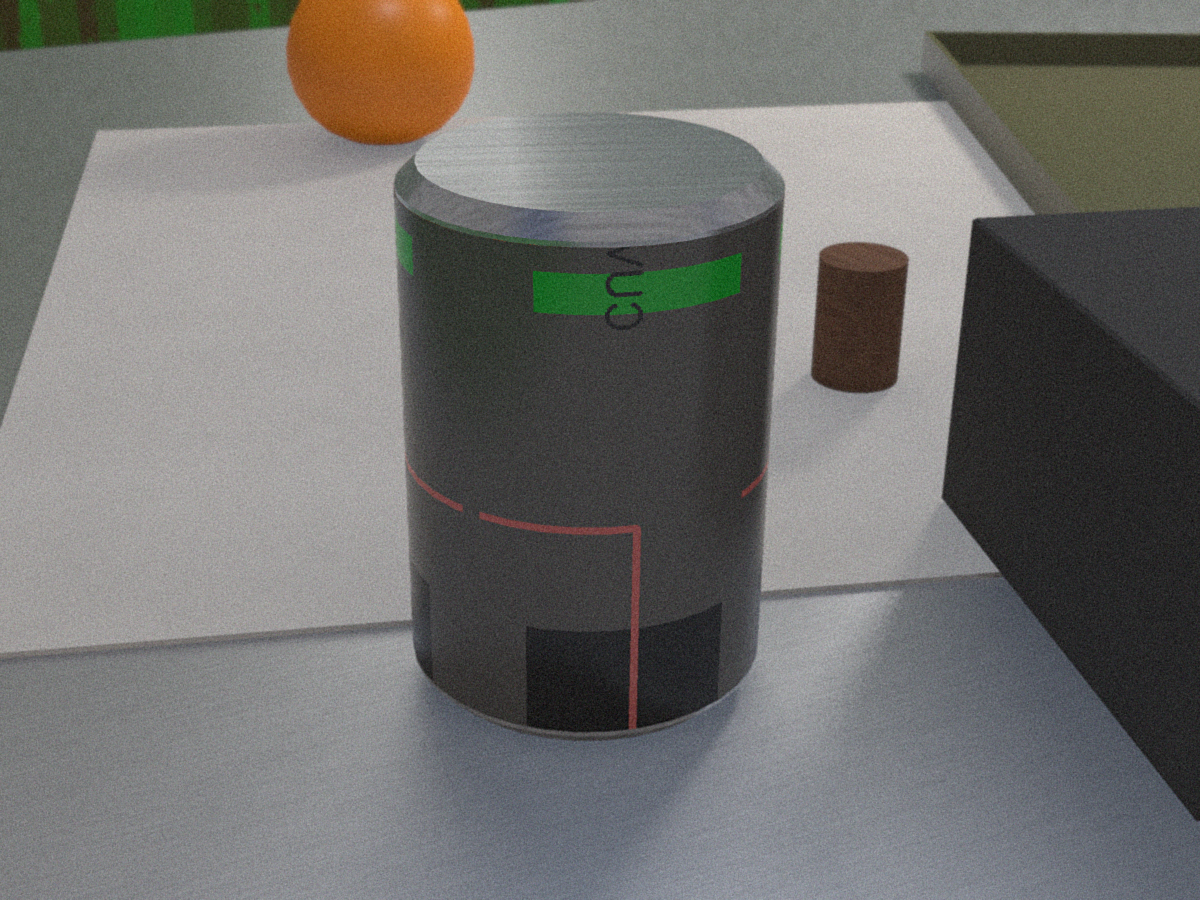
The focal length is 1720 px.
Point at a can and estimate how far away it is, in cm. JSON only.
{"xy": [587, 415], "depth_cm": 30.7}
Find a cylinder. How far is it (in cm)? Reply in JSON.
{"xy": [859, 317], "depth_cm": 48.8}
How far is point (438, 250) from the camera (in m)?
0.305
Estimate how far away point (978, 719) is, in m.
0.354
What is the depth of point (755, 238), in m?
0.308
